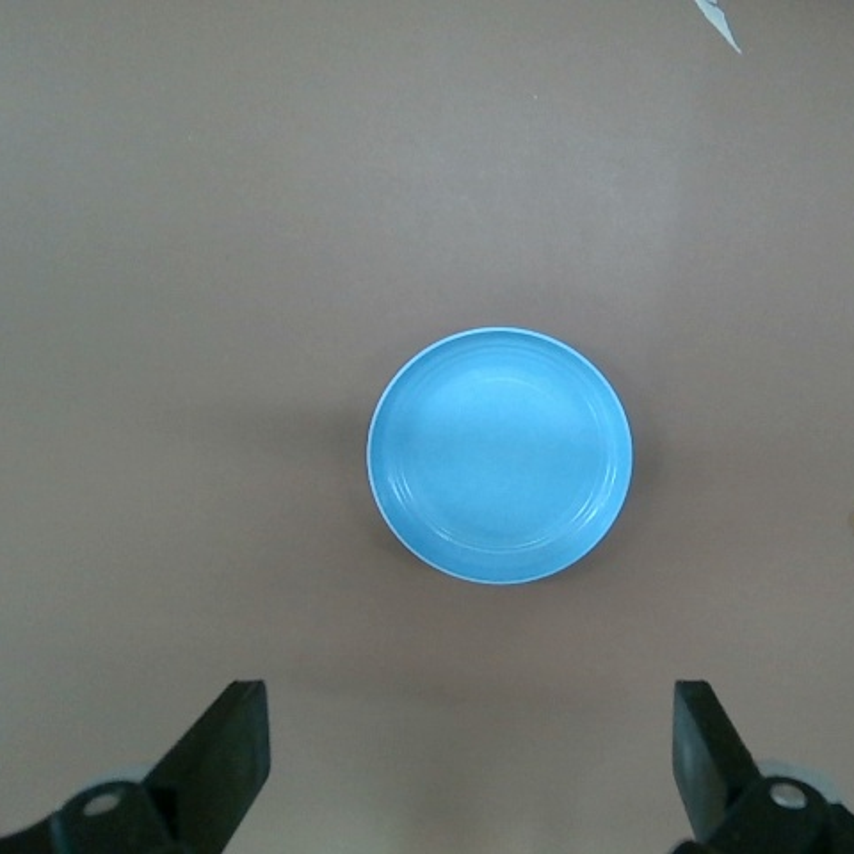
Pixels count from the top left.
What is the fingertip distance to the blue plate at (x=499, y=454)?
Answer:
about 0.372 metres
